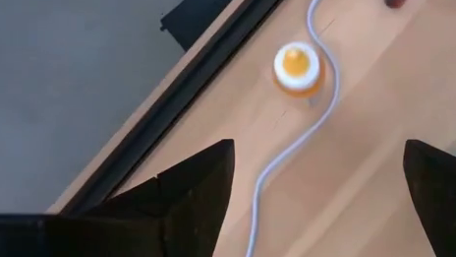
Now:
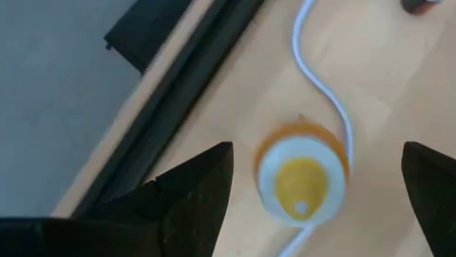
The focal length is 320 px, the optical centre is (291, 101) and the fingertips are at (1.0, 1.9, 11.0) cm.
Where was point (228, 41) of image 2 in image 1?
[264, 12]
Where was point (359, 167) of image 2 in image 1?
[339, 108]
